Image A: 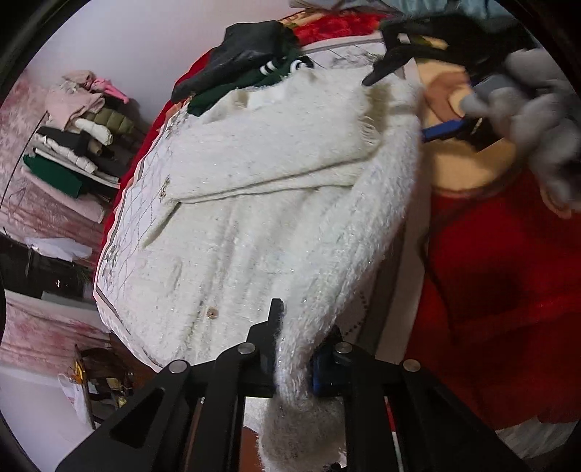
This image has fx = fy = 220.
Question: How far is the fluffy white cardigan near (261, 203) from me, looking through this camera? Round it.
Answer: It's about 25 cm away.

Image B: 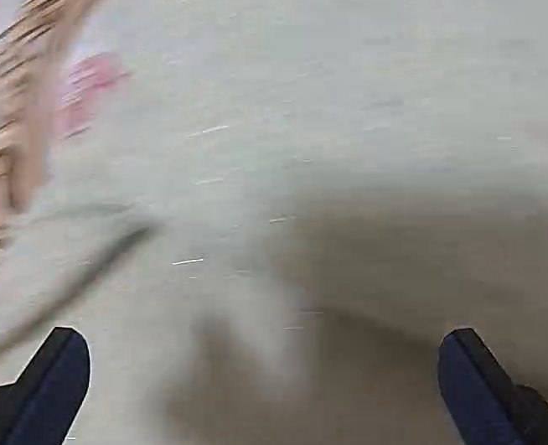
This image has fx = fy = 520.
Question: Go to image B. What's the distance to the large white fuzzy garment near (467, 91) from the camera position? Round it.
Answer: Approximately 19 cm.

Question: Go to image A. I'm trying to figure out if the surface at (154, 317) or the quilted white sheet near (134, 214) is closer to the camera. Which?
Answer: Going with the surface at (154, 317).

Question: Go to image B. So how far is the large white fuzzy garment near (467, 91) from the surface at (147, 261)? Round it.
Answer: The distance is about 15 cm.

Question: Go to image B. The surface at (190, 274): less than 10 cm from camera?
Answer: No.

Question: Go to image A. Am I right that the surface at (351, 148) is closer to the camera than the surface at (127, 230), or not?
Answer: Yes.

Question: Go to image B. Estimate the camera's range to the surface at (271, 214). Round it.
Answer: About 19 cm.

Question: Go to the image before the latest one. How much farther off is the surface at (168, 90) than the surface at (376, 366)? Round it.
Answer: Just about 107 cm.

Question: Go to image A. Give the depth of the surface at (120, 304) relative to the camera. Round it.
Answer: It's roughly 36 cm from the lens.

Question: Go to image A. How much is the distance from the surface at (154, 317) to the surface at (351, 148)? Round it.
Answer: It's about 35 cm.

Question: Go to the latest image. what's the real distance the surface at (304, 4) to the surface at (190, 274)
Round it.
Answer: About 12 cm, straight-line.

